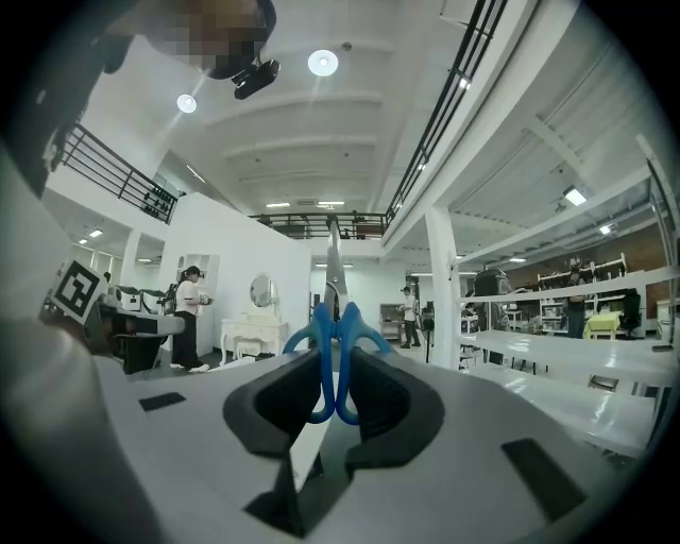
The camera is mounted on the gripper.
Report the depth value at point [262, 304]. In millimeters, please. Around 2602 mm.
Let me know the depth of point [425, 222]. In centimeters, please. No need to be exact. It's 243 cm away.
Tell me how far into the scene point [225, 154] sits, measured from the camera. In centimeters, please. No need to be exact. The depth is 457 cm.
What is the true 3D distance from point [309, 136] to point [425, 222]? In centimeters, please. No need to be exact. Best guess: 473 cm.
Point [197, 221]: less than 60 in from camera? No.
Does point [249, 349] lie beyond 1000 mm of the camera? Yes.
